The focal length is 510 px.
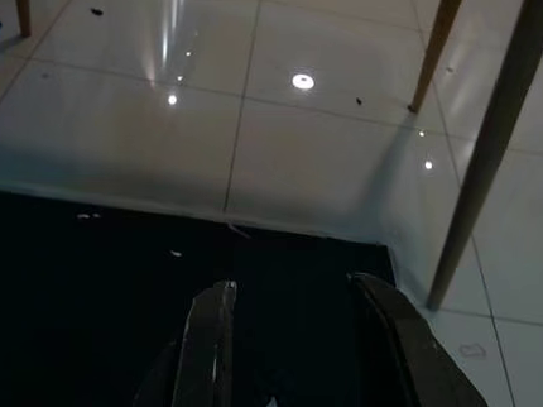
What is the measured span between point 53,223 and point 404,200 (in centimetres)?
72.9

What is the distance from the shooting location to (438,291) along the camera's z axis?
3.047 ft

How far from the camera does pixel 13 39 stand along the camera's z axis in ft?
4.237

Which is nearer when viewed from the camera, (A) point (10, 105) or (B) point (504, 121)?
(B) point (504, 121)

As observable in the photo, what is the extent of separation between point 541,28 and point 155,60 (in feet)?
3.106

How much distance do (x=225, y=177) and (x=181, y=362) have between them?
1.029 meters

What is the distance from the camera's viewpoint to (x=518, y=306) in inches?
39.45

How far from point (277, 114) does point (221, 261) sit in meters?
0.477

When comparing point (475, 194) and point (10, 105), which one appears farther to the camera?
point (10, 105)

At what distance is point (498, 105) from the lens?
0.723 metres

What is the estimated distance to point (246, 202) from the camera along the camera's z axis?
1.059 m

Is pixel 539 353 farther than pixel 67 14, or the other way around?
pixel 67 14

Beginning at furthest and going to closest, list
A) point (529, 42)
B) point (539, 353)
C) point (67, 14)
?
point (67, 14)
point (539, 353)
point (529, 42)

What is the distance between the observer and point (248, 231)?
1.001m

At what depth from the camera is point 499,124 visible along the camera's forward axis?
0.733 metres

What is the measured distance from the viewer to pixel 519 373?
2.962 feet

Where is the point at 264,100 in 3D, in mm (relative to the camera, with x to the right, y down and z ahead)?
(-17, -257, 1302)

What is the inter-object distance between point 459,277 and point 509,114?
40.7cm

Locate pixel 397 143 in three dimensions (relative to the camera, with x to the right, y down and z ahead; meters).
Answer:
(0.309, -0.146, 1.281)

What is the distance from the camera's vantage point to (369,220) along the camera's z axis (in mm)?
1087

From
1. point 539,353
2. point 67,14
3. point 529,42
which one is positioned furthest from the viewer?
point 67,14

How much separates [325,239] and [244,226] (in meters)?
0.162

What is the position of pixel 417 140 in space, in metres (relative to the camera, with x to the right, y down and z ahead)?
(0.364, -0.155, 1.302)
